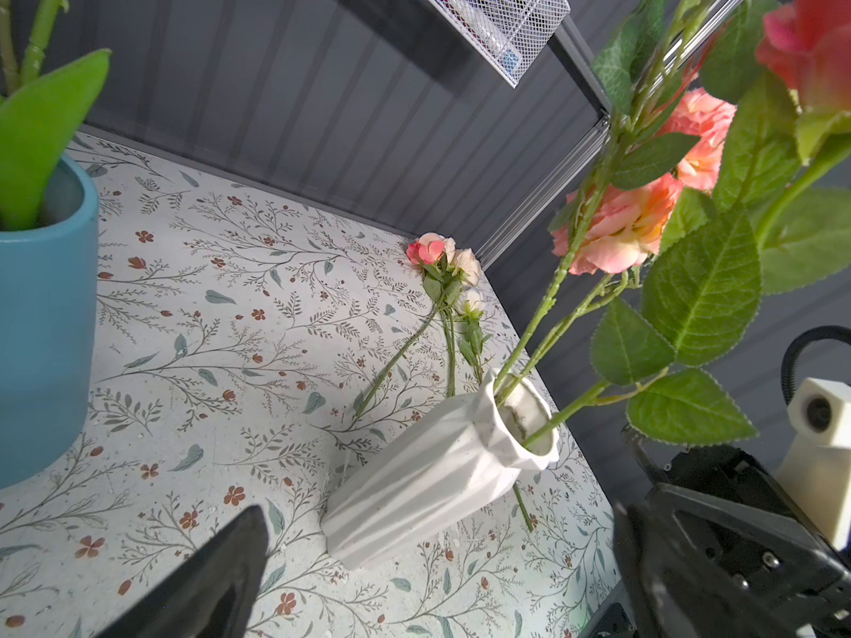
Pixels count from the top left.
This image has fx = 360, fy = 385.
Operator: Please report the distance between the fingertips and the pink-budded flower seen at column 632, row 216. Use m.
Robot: The pink-budded flower seen at column 632, row 216 sits 0.180m from the gripper's fingertips.
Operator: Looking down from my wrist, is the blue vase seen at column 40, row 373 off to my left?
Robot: yes
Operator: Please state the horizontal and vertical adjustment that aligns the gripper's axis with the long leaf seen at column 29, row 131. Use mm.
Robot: In the gripper's own frame, pointing the fingers straight at the long leaf seen at column 29, row 131 calls for a shift of 159mm to the left and 86mm up.
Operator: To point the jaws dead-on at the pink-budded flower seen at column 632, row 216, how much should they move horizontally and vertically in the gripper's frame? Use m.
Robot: The in-plane displacement from the gripper axis to the pink-budded flower seen at column 632, row 216 amounts to 0.106m to the right and 0.047m up.
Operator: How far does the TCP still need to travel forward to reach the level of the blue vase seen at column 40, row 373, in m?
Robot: Moving straight along its axis, the tool tip reaches the level of the blue vase seen at column 40, row 373 after 0.097m.
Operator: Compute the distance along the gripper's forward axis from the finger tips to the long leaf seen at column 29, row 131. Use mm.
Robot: Measured along the approach axis, the fingertips are short of the long leaf seen at column 29, row 131 by 96mm.
